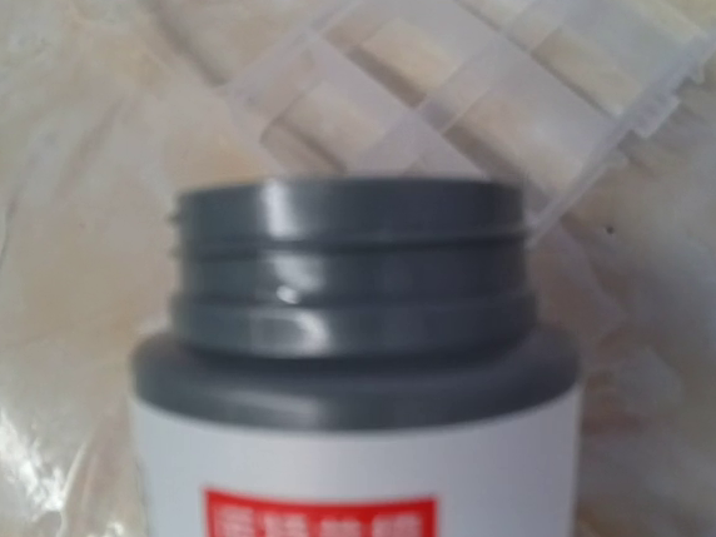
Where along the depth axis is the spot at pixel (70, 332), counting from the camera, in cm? 14 cm.
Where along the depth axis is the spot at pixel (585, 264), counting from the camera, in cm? 13 cm.
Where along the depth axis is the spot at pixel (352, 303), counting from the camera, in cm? 6 cm.
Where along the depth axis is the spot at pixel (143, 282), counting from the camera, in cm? 14 cm.
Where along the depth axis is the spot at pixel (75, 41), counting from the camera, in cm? 16 cm.
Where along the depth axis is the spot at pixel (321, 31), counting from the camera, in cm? 15 cm.
